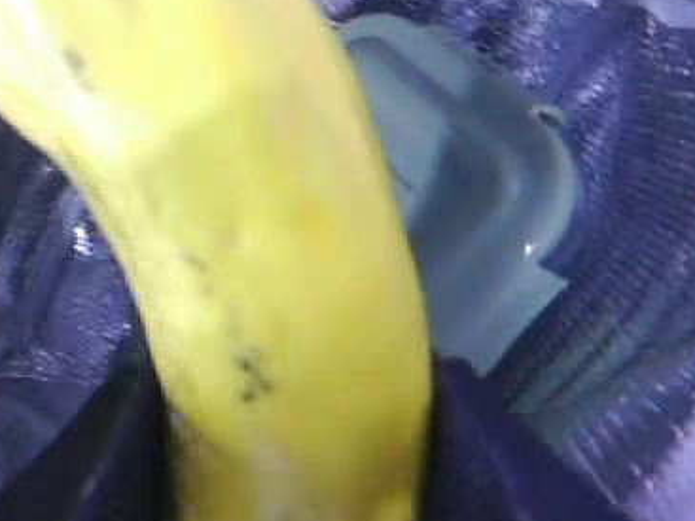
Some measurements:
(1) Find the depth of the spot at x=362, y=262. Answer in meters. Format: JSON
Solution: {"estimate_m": 0.098}
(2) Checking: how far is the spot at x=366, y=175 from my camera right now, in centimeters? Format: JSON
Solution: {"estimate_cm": 10.0}
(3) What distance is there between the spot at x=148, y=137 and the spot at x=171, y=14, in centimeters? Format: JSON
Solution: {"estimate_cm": 1.2}
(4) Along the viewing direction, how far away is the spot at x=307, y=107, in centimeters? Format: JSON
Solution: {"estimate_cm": 9.5}
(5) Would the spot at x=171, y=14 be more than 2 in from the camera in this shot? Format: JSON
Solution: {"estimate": true}
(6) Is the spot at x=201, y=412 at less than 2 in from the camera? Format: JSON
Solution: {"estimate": false}
